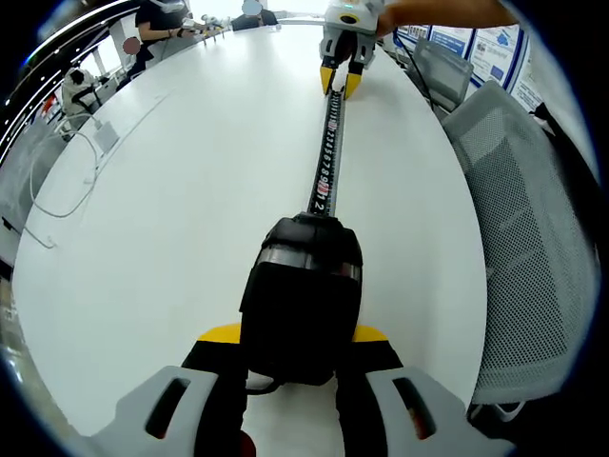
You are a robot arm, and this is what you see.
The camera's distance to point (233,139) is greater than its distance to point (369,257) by 6.2 centimeters.
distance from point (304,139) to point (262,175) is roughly 7.4 centimeters
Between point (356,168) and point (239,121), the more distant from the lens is point (239,121).
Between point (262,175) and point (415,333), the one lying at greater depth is point (262,175).
